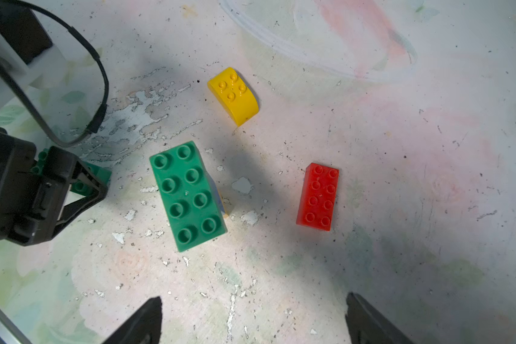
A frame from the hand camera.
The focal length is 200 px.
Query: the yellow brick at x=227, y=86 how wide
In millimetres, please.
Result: 34 millimetres or so.
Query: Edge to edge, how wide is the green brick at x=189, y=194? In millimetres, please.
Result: I'd say 34 millimetres.
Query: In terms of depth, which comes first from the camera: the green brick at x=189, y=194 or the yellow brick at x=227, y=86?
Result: That would be the green brick.
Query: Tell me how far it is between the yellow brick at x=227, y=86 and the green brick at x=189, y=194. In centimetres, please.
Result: Somewhere around 15.3 centimetres.
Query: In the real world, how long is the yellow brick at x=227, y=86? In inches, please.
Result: Around 2.4 inches, longest side.
